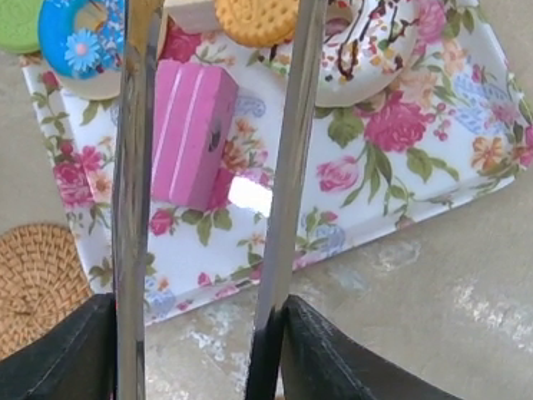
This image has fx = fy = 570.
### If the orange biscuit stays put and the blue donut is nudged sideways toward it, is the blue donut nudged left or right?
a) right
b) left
a

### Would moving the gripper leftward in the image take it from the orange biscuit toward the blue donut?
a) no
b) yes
b

